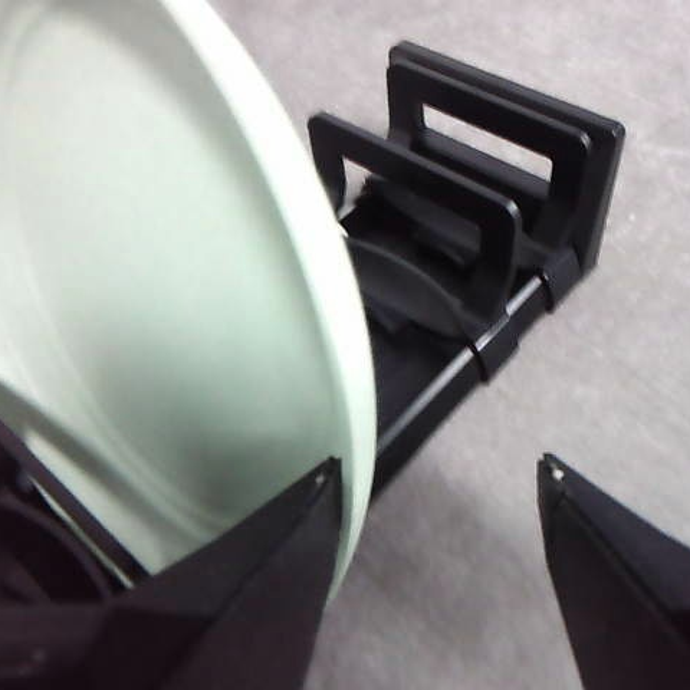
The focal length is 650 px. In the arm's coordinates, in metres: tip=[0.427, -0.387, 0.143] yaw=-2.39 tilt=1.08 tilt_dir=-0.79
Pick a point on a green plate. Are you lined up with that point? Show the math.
Green plate: pixel (144, 288)
Where the gripper would land if it went straight down: (465, 680)
Gap right in the image ≈ -0.079 m
Gap up in the image ≈ 0.065 m
Image right, in the arm's axes = (cos(yaw), sin(yaw)) = (cos(-2.39), sin(-2.39)) = (-0.731, -0.683)
Image up, in the arm's axes = (-sin(yaw), cos(yaw)) = (0.683, -0.731)
Move = gap right * image right + gap up * image up = -0.079 * (-0.731, -0.683) + 0.065 * (0.683, -0.731) = (0.102, 0.006) m
Goal = tip + move = (0.427, -0.387) + (0.102, 0.006) = (0.529, -0.381) m
Length of the move = sqrt(0.102^2 + 0.006^2) = 0.102 m
Lined up (within 0.02 m)? 0.102 >= 0.02, so no
